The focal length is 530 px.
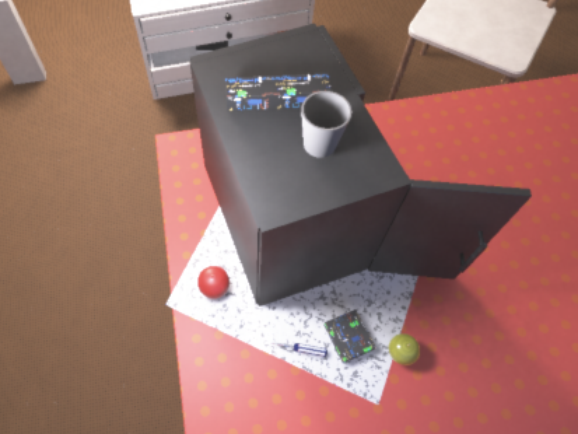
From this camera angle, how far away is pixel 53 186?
212.5cm

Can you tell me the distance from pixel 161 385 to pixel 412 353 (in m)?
1.040

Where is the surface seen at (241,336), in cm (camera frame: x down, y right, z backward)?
(24.8, -10.1, -111.8)

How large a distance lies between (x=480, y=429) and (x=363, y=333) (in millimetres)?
267

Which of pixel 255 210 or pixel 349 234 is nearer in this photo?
pixel 255 210

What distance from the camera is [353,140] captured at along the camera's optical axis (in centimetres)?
90.7

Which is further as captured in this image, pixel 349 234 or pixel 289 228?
pixel 349 234

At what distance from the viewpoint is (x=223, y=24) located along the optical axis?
2.079 metres

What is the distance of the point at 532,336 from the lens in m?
1.165

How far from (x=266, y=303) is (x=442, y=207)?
1.394 feet

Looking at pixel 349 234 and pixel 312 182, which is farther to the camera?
pixel 349 234

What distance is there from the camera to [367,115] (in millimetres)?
933

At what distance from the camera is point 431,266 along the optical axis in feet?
3.784

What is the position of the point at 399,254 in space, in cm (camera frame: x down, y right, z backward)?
(7.3, 22.0, -110.8)

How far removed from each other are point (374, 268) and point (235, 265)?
30.2cm

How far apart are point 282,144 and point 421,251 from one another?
38.3cm

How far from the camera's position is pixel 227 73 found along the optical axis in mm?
961

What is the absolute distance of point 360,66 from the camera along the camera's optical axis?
8.271 feet

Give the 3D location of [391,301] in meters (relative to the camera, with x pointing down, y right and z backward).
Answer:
(0.179, 0.214, -1.176)

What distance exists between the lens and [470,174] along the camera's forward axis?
1.338 m

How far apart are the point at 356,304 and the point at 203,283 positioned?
0.329m
